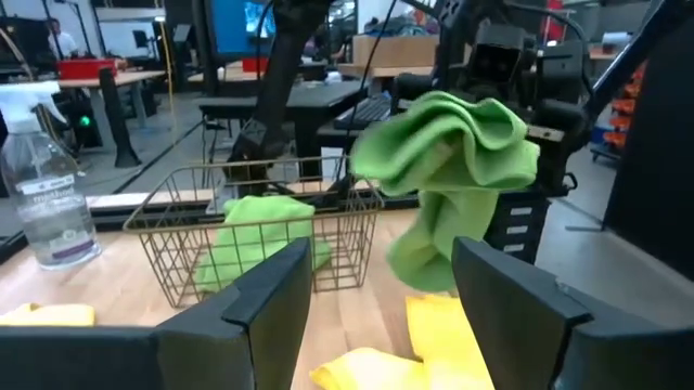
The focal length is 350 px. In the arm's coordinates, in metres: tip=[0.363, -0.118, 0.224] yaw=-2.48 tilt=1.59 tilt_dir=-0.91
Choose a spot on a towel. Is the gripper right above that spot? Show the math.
Towel: pixel (449, 151)
Spot straight below the gripper: below the image
Gap right in the image ≈ 0.055 m
Gap up in the image ≈ 0.129 m
Image right, in the arm's axes = (cos(yaw), sin(yaw)) = (cos(-2.48), sin(-2.48)) = (-0.789, -0.614)
Image up, in the arm's axes = (-sin(yaw), cos(yaw)) = (0.614, -0.789)
Move = gap right × image right + gap up × image up = 0.055 × (-0.789, -0.614) + 0.129 × (0.614, -0.789) = (0.036, -0.136) m
New position = tip + move = (0.363, -0.118) + (0.036, -0.136) = (0.399, -0.254) m
Length of the move = √(0.036² + (-0.136)²) = 0.141 m
Lined up (within 0.02 m)? 0.141 ≥ 0.02, so no
